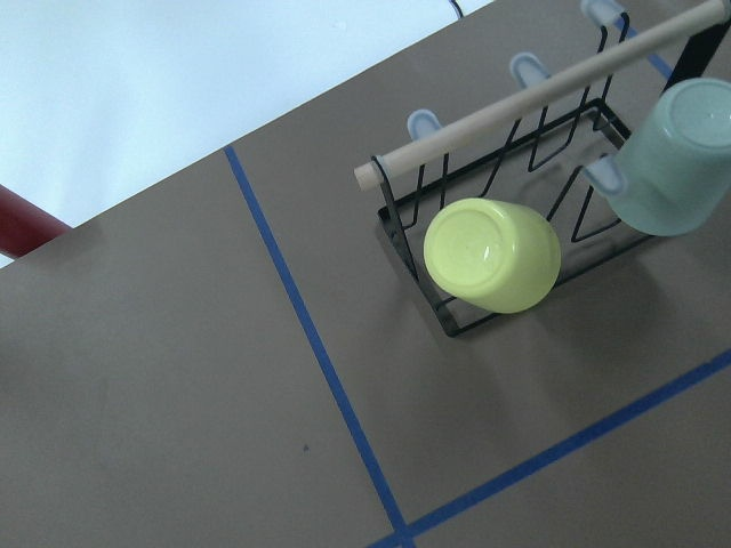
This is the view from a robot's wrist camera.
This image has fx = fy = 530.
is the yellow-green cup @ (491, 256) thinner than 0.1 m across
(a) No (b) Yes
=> b
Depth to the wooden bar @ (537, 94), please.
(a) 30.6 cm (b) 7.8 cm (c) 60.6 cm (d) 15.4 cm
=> a
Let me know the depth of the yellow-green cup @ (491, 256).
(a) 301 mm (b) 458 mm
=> a
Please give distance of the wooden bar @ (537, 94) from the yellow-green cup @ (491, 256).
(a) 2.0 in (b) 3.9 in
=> b
